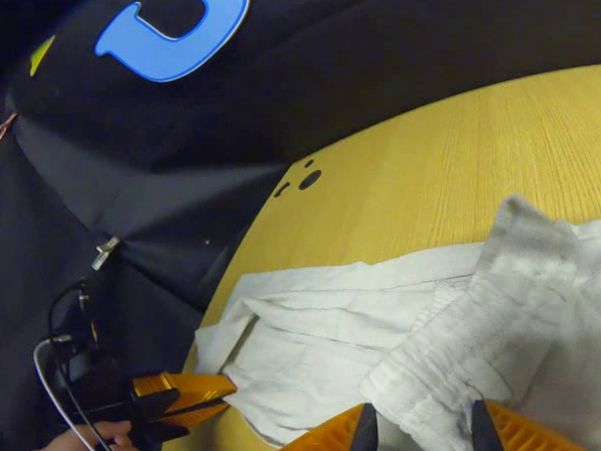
From the camera, how far is the surface at (452, 264)? Tell me briefly.
=> Close to 21 cm.
the surface at (462, 157) further than 10 cm from cam
=> yes
Based on this photo, what's the distance between the wooden table @ (576, 136) and the surface at (457, 33)? Tell me briefly.
=> ~28 cm
Kindly provide the distance between the surface at (473, 137) and the surface at (504, 183). Tell me briefly.
=> It's about 13 cm.
